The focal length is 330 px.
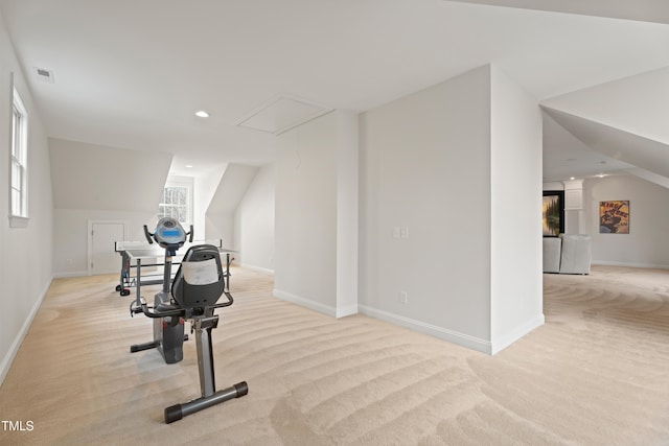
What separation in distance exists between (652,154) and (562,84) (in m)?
1.40

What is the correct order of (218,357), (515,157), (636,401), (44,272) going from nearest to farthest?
(636,401), (218,357), (515,157), (44,272)

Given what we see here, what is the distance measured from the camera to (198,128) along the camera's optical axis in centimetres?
497

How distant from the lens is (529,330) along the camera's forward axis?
3328 mm

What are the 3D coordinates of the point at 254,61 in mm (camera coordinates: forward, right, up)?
(2842, -699, 1416)

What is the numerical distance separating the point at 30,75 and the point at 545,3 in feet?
14.0

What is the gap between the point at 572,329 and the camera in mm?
3391

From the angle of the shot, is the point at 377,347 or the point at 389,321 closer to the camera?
the point at 377,347

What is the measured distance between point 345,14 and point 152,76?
2.10 metres

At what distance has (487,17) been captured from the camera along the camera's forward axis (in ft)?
7.21

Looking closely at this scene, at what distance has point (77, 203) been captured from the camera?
6781 millimetres

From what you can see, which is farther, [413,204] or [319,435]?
[413,204]

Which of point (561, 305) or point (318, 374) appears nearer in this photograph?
point (318, 374)

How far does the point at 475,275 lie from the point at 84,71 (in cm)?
409

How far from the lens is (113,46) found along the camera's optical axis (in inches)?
103

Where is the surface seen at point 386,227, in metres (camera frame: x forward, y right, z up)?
(3.76, 0.60, -0.05)

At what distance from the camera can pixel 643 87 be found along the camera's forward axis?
2977 mm

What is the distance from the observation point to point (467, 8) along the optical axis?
6.91ft

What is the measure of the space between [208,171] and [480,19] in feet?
24.9

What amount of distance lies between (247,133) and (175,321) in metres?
3.71

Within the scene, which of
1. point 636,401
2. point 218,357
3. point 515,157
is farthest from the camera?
point 515,157

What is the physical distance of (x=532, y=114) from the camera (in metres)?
3.45

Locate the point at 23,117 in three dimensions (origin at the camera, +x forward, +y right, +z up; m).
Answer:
(3.39, -3.25, 1.10)
